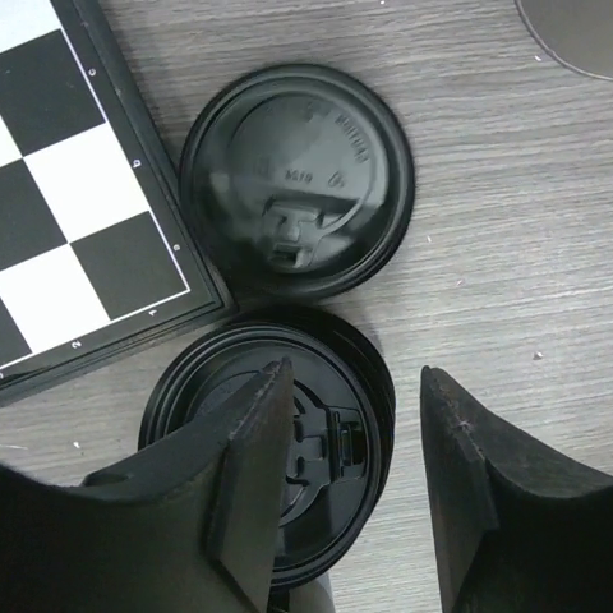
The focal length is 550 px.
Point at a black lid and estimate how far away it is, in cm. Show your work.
Location: (298, 179)
Edges: (181, 181), (414, 181)
Apparent size = 414 - 181 = 233 px
True size ≈ 9.4 cm
Depth = focal length × true size / apparent size = 550 × 9.4 / 233 = 22.2 cm
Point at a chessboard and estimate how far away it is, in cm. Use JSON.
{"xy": [15, 264], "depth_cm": 21.8}
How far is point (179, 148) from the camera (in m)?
0.232
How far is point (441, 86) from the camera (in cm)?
23.3
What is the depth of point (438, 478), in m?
0.114
